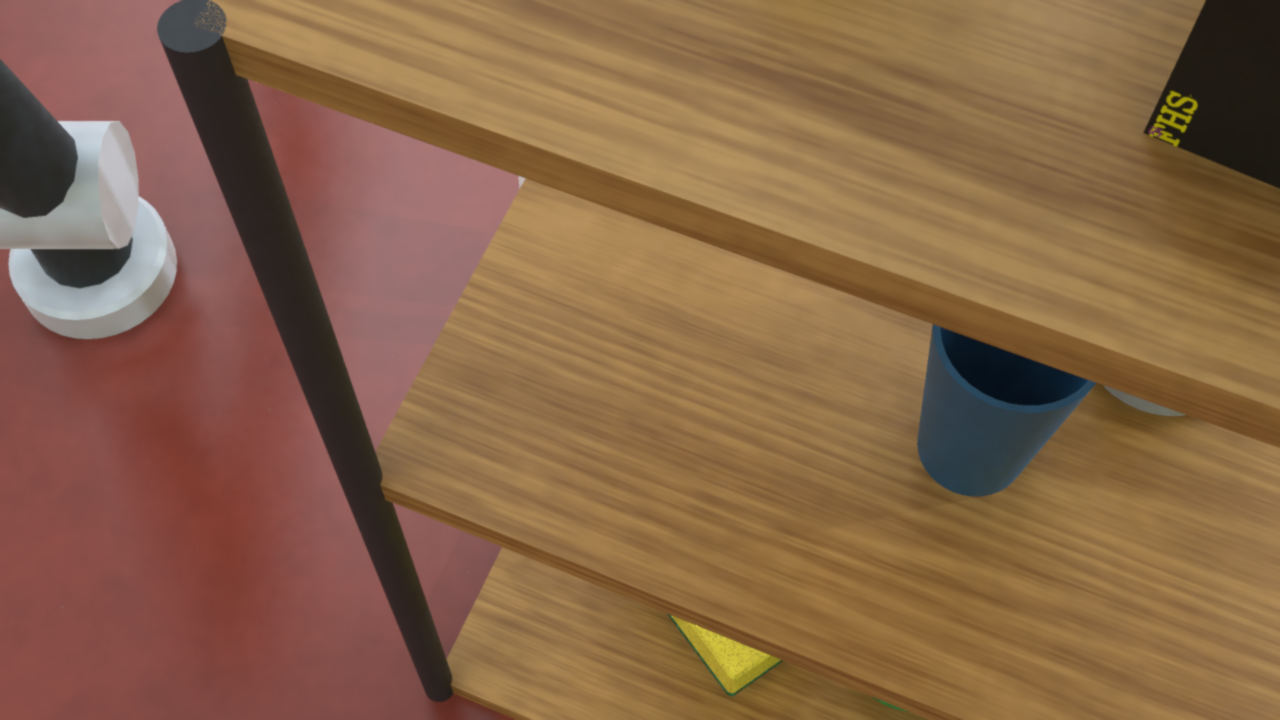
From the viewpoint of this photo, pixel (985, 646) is 67.7 cm away.
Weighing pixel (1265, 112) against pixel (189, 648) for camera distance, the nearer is pixel (1265, 112).
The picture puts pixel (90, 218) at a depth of 100.7 cm.
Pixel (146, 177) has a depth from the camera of 118.0 cm.
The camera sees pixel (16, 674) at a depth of 100.4 cm.
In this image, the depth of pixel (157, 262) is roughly 110.6 cm.
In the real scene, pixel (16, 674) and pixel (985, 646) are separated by 63.3 cm, point to point.
